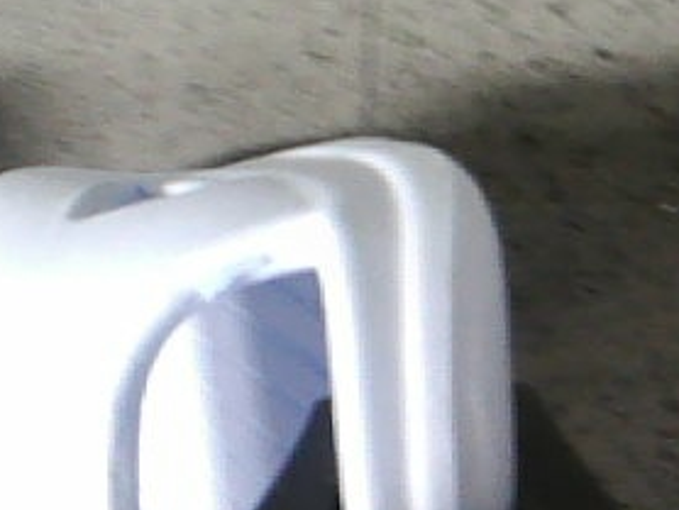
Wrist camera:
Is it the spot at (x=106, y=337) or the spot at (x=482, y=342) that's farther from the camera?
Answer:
spot at (x=106, y=337)
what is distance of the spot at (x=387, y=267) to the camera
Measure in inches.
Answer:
3.9
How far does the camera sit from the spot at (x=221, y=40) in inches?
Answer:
11.8
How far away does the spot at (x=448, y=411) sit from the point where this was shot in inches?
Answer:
3.6
